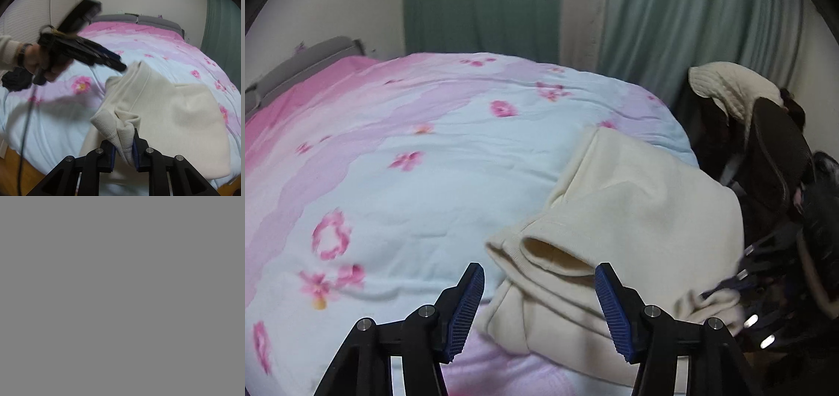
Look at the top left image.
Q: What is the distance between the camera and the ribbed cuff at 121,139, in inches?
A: About 3.4 in
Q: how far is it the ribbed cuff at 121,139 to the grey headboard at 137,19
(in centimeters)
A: About 209.4 cm
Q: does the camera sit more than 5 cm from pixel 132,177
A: Yes
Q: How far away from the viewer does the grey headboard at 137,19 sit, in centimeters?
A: About 145.6 cm
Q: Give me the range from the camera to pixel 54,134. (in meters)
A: About 0.168 m
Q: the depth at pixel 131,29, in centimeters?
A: About 113.2 cm
